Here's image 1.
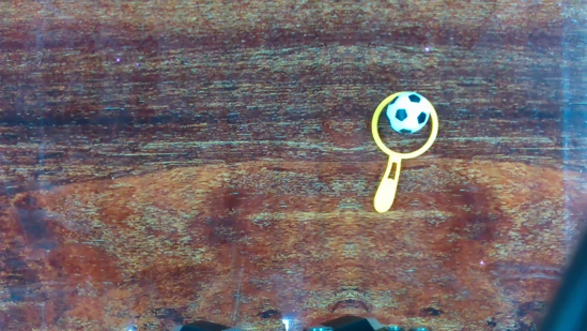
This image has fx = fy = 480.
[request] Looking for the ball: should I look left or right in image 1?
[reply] right
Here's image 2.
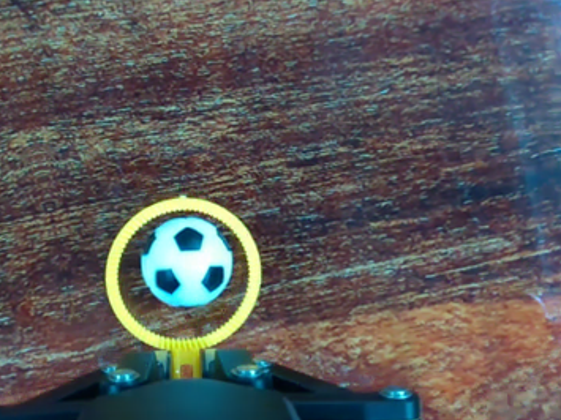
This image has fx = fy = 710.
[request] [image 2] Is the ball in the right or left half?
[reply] left
